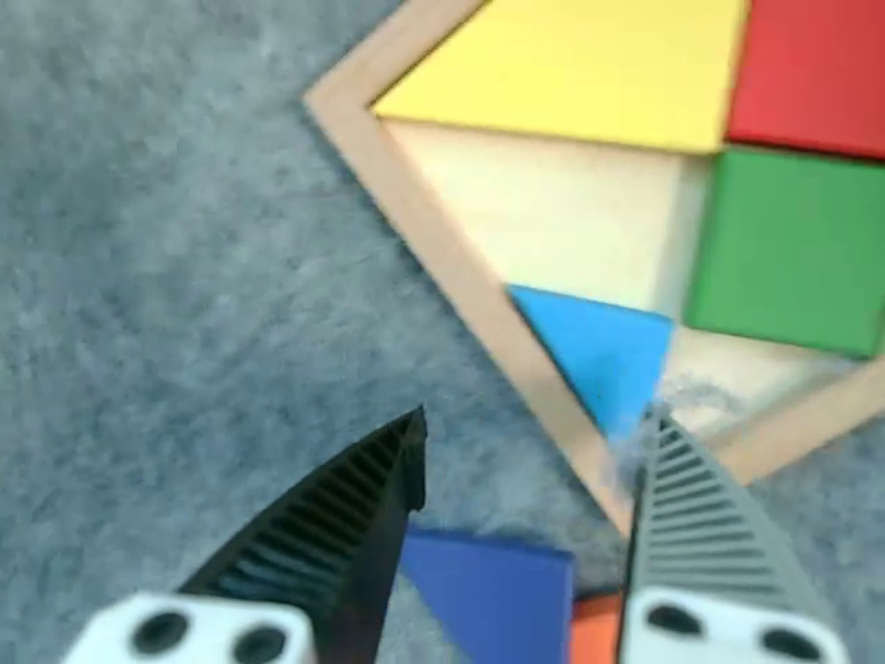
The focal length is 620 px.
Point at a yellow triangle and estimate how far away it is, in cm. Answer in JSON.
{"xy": [581, 69], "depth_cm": 12.2}
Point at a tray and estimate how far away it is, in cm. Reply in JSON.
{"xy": [415, 231], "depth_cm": 13.6}
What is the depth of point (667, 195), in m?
0.13
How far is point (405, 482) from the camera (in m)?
0.12
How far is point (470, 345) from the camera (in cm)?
14.7
